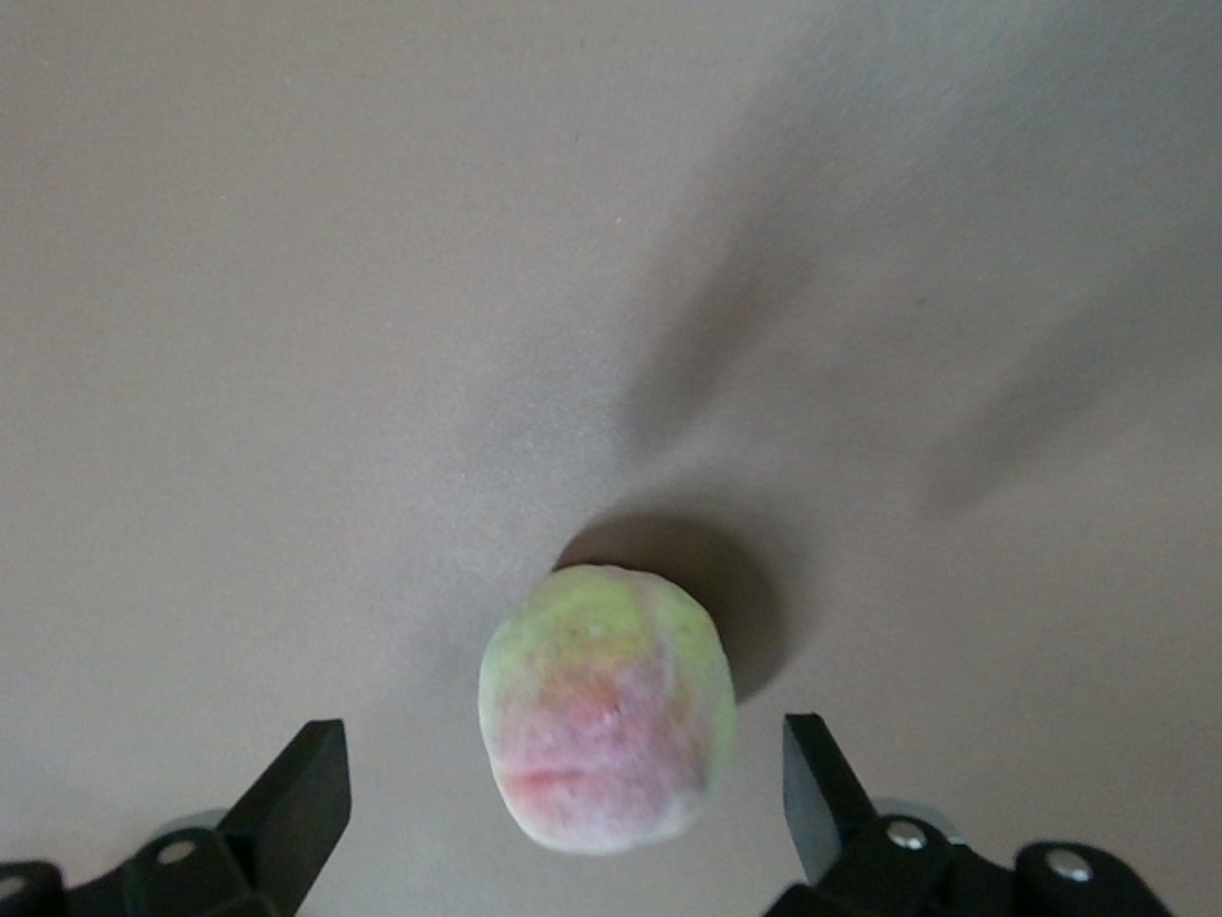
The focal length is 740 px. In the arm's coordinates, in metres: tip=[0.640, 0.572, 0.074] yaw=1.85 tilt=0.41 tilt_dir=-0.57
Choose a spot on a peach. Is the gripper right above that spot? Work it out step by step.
Peach: at (608, 707)
Where the gripper would land: (588, 689)
Error right in the picture ≈ 0.005 m
Error up in the picture ≈ -0.005 m
Picture right, in the arm's axes = (cos(yaw), sin(yaw)) = (cos(1.85), sin(1.85)) = (-0.276, 0.961)
Picture up, in the arm's axes = (-sin(yaw), cos(yaw)) = (-0.961, -0.276)
Move = error right × picture right + error up × picture up = 0.005 × (-0.276, 0.961) + (-0.005) × (-0.961, -0.276) = (0.003, 0.006) m
Goal = tip + move = (0.640, 0.572) + (0.003, 0.006) = (0.643, 0.578) m
Distance to move = √(0.003² + 0.006²) = 0.007 m
Lined up (within 0.02 m)? 0.007 < 0.02, so yes
